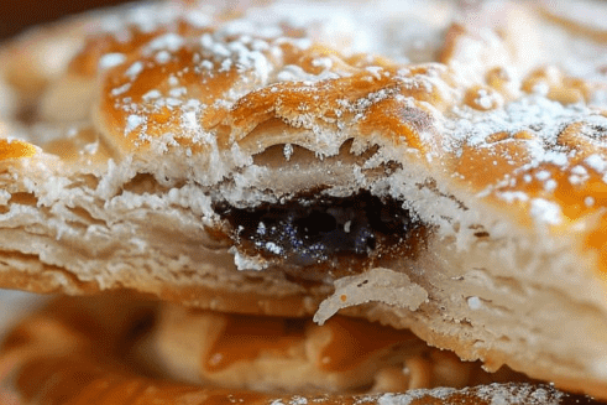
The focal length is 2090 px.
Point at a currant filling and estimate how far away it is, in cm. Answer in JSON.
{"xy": [319, 227], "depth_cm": 26.0}
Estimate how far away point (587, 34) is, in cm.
28.3
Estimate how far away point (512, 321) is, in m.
0.248
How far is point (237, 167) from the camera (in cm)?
25.8
